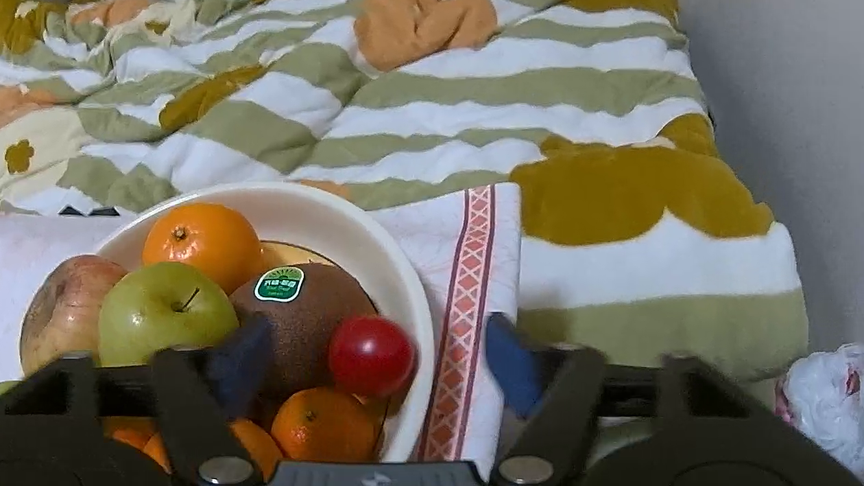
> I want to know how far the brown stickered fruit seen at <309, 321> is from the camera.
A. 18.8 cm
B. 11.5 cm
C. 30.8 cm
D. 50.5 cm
A. 18.8 cm
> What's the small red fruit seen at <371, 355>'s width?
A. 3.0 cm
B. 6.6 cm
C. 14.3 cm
A. 3.0 cm
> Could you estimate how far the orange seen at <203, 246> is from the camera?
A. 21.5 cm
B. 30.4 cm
A. 21.5 cm
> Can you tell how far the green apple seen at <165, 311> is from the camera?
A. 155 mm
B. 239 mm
A. 155 mm
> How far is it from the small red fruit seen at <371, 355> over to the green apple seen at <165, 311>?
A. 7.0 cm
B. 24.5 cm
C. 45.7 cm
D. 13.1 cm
A. 7.0 cm
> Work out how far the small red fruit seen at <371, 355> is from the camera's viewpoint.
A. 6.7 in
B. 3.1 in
A. 6.7 in
